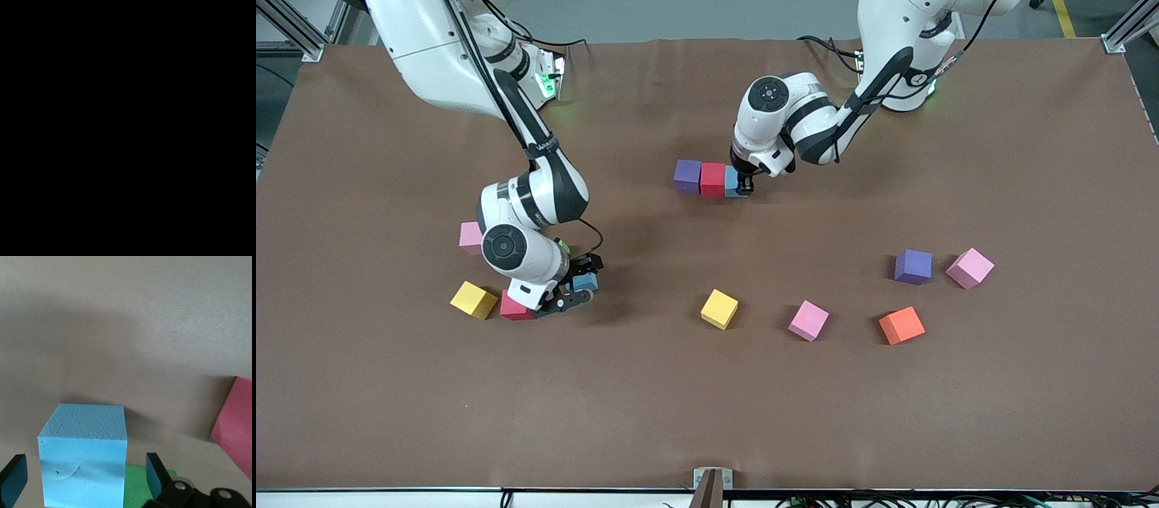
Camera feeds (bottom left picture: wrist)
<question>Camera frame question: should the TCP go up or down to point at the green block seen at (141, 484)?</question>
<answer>down</answer>
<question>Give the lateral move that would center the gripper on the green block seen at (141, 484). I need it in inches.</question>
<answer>right: 1.9 inches</answer>
